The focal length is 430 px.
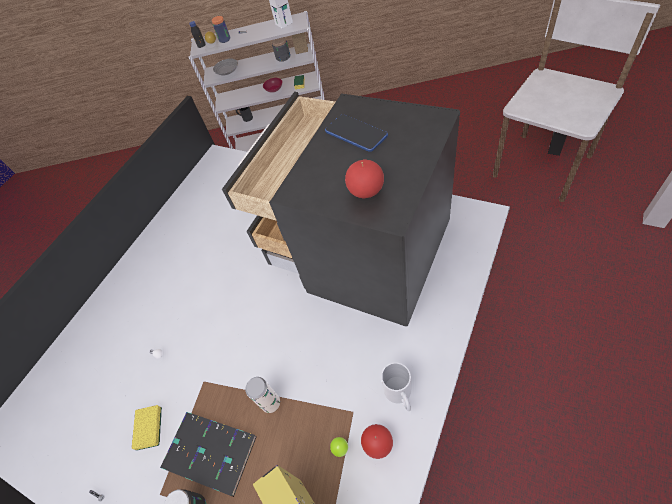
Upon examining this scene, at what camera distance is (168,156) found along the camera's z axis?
1.585m

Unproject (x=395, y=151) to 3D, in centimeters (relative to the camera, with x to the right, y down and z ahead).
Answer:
(13.7, -23.2, 100.3)

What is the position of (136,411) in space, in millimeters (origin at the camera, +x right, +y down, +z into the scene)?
(-538, 430, 1150)

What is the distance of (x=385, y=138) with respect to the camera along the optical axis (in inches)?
40.59

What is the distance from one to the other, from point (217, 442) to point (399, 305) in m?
0.574

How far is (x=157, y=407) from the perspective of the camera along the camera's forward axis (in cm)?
114.9

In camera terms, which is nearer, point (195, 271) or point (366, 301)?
point (366, 301)

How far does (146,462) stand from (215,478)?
206 millimetres

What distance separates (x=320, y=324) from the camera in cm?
124.3

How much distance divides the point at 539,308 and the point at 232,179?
64.72 inches

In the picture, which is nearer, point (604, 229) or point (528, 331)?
point (528, 331)

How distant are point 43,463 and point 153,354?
1.254ft

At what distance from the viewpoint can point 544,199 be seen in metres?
2.422

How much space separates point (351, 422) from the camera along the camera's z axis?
1.075 meters

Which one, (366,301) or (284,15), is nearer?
(366,301)

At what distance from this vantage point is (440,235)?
1299 mm

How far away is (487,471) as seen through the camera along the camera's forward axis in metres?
1.720
